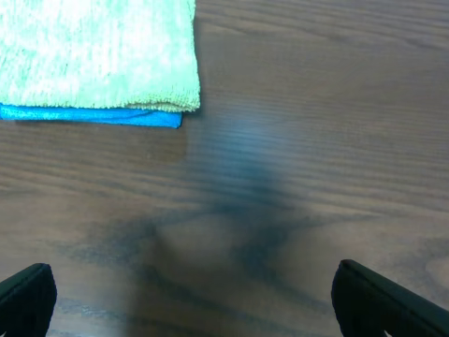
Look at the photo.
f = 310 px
Q1. What three-part shift, in the hand's frame, reaches the cloth at [97, 54] (cm)? Roughly is fine. Write numbers in words.
A1. left: seven centimetres / up: five centimetres / forward: seventeen centimetres

